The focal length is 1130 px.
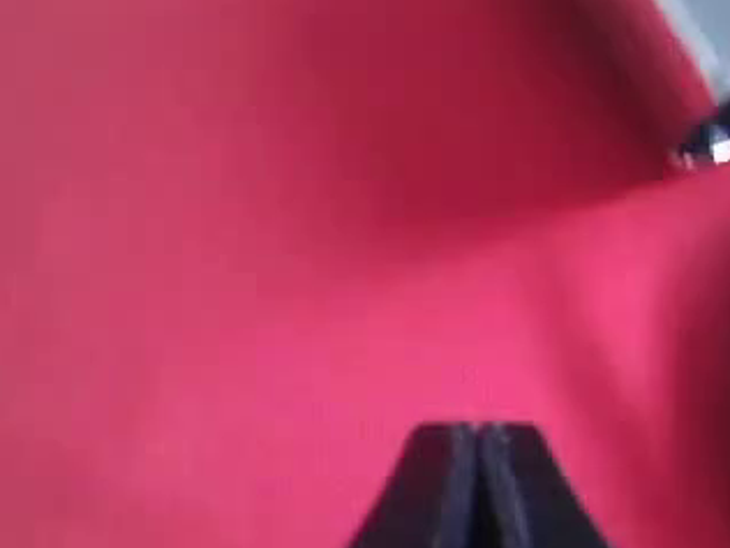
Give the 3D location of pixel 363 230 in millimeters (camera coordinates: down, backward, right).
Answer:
(-9, -232, 0)

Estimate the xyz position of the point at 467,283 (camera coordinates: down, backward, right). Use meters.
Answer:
(0.002, -0.231, 0.021)

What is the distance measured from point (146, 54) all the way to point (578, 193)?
0.096m

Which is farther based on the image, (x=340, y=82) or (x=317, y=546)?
(x=340, y=82)

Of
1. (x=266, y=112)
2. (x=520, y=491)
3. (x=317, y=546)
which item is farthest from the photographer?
(x=266, y=112)

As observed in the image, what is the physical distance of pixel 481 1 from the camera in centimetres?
25.7

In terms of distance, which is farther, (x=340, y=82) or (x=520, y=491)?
(x=340, y=82)

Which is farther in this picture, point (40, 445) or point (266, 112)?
point (266, 112)

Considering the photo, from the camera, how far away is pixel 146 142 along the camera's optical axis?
0.235 metres

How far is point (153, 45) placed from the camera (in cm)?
24.3

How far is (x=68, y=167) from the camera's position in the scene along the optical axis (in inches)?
9.07

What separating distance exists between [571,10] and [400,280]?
80mm

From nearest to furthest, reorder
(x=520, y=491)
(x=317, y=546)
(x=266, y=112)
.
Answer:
(x=520, y=491) → (x=317, y=546) → (x=266, y=112)

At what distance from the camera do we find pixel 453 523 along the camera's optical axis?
0.094 meters

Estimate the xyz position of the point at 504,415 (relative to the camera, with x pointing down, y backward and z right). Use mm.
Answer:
(27, -221, 27)

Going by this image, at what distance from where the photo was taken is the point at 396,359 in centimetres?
22.3

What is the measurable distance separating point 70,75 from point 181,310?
56mm

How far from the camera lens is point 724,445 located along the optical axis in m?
0.224

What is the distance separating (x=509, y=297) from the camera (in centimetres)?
23.0

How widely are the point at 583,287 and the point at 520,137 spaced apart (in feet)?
0.120

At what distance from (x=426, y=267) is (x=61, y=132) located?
0.254 ft

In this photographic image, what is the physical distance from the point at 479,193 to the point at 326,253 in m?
0.035

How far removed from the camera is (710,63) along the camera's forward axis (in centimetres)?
21.0
